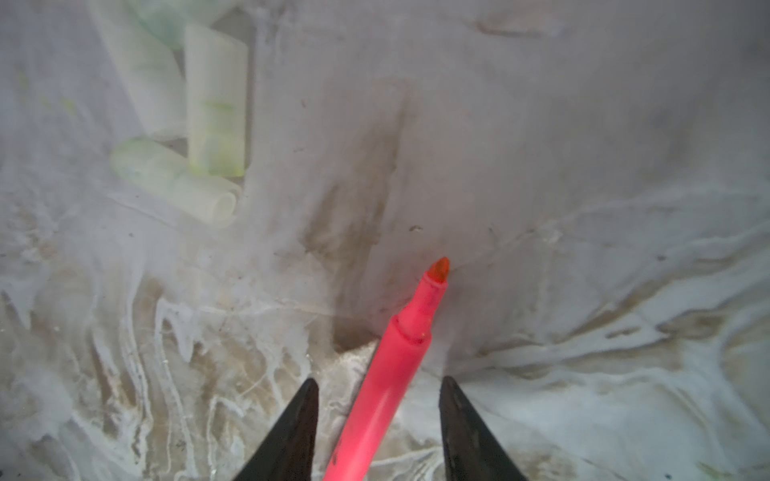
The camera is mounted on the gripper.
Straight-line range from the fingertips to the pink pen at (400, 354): two centimetres.
